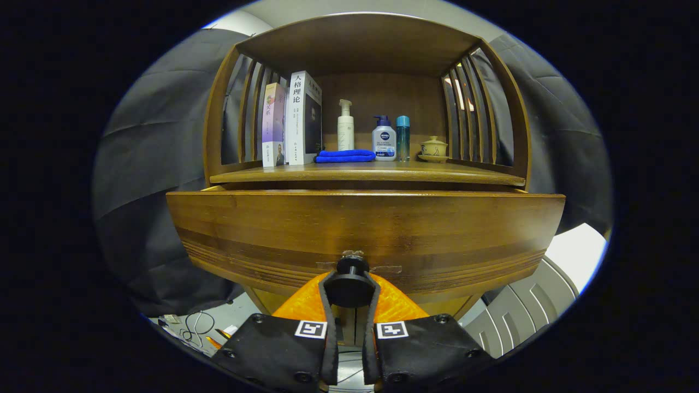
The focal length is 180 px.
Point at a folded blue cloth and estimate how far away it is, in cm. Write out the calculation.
Location: (344, 154)
Opposite edges: (316, 157), (375, 155)
Size in pixels = sqrt((375 - 316)^2 + (157 - 155)^2) = 59 px
Physical size ≈ 13.3 cm
Distance from the camera = focal length * physical size / size in pixels = 180 * 13.3 / 59 = 40.6 cm
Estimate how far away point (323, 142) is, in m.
0.53
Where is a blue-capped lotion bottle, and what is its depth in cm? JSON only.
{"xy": [384, 138], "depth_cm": 41.1}
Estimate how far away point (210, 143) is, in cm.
23.3
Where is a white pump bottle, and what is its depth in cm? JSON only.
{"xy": [344, 126], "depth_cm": 41.8}
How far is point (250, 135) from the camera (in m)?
0.36
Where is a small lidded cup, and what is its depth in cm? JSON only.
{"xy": [433, 148], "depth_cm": 41.0}
